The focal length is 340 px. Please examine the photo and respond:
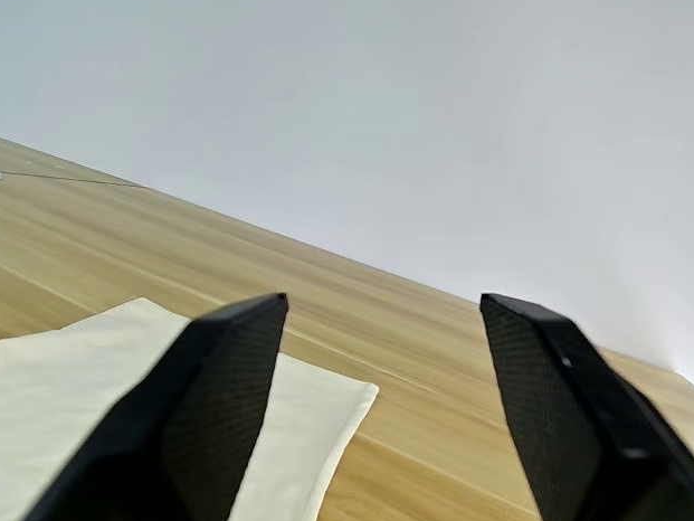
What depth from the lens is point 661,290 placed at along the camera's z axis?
53.2cm

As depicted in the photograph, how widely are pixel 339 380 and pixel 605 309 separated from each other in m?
0.498

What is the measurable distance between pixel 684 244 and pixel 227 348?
0.696 m

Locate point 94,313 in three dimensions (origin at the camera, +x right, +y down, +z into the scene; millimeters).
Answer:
(-245, 52, 333)

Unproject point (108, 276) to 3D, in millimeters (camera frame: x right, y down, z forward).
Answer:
(-276, 19, 399)

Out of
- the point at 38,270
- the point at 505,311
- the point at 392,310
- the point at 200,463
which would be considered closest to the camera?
the point at 200,463

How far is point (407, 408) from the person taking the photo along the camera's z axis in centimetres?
31.1

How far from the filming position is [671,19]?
45.1cm

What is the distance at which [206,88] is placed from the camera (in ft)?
2.123

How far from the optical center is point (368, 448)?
26.1cm

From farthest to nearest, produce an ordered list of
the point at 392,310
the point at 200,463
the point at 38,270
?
the point at 392,310, the point at 38,270, the point at 200,463

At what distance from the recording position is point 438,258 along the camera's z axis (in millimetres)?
606

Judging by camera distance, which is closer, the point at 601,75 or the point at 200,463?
the point at 200,463

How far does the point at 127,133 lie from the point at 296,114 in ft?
1.226

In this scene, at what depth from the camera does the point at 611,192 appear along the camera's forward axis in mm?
518

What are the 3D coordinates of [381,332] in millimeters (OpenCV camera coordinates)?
(46, 95, 440)

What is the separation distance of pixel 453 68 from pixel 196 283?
492 mm

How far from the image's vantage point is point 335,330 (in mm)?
414

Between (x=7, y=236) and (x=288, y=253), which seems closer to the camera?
(x=7, y=236)

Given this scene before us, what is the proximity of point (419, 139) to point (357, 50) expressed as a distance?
0.173 metres

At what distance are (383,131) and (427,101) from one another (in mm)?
81

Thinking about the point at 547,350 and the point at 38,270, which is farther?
the point at 38,270

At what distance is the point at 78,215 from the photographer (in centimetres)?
53.7
